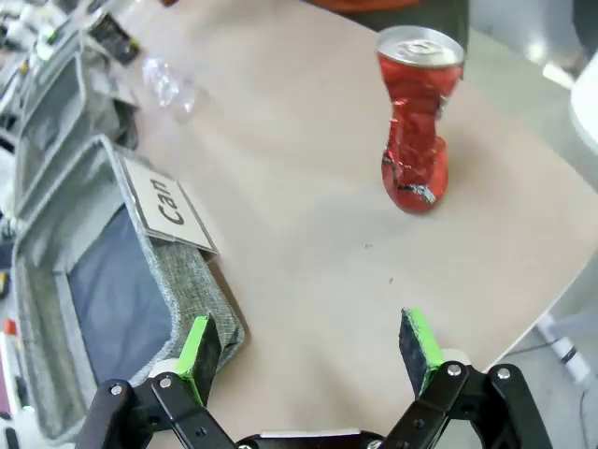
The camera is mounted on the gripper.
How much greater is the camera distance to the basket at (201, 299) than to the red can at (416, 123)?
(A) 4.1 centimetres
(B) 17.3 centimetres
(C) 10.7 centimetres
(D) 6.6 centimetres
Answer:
D
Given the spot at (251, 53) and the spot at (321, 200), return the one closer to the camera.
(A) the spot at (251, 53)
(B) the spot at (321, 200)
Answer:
B
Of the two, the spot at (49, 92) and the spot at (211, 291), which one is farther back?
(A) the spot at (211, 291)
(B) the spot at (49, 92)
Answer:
B
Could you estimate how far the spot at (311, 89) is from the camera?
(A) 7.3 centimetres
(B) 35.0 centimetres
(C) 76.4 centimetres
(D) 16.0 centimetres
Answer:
B
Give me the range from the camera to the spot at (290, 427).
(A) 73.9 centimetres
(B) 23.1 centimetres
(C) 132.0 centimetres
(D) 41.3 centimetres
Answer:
B
